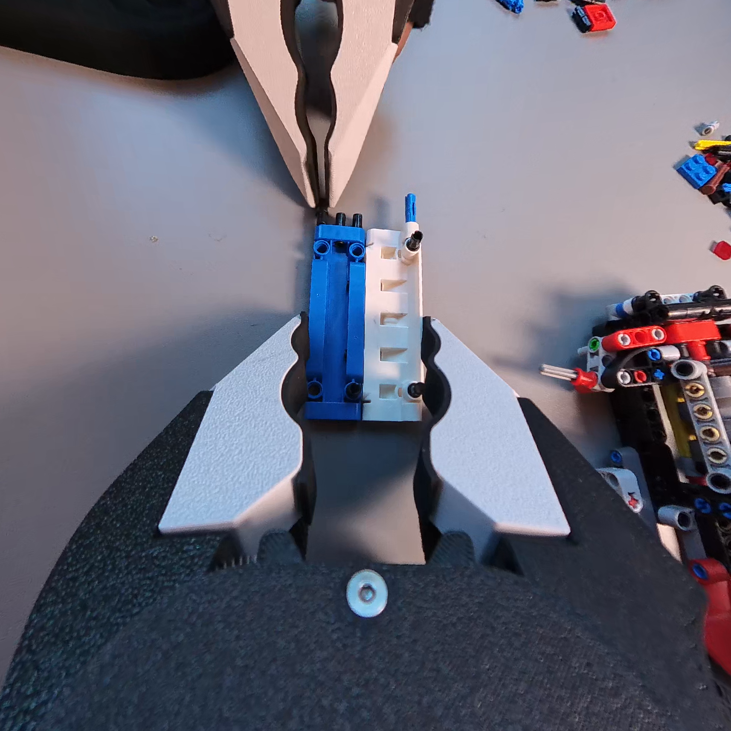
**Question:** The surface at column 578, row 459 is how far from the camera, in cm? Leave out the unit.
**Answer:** 7.5

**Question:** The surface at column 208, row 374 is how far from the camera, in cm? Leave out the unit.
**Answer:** 14.6

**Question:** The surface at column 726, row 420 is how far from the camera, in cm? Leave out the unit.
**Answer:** 13.1

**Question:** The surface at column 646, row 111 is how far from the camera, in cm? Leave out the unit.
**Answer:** 20.0

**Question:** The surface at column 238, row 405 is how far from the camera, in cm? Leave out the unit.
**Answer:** 8.9

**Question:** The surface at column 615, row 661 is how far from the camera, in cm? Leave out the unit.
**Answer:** 4.4

